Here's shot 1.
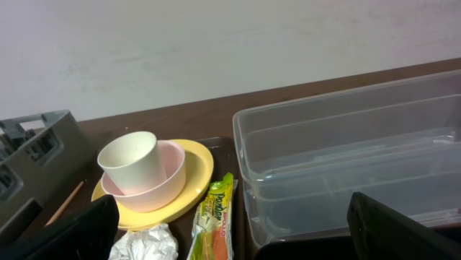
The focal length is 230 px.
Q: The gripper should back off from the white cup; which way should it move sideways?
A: Right.
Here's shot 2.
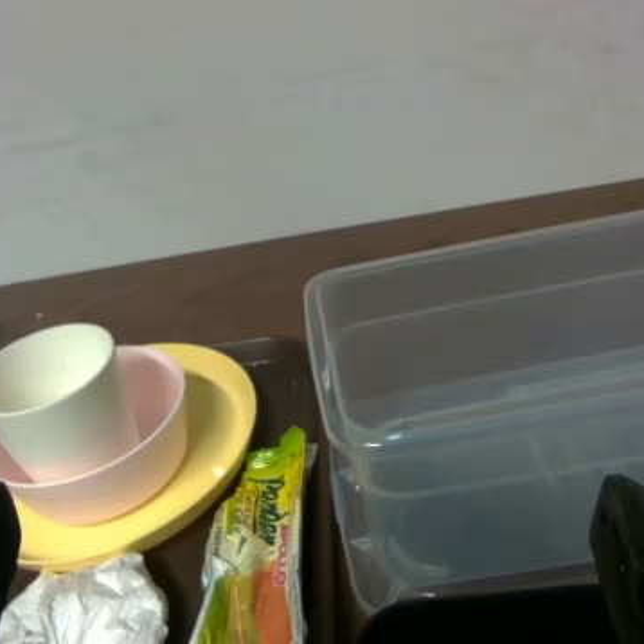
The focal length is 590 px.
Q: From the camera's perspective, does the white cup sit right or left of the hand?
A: Left.
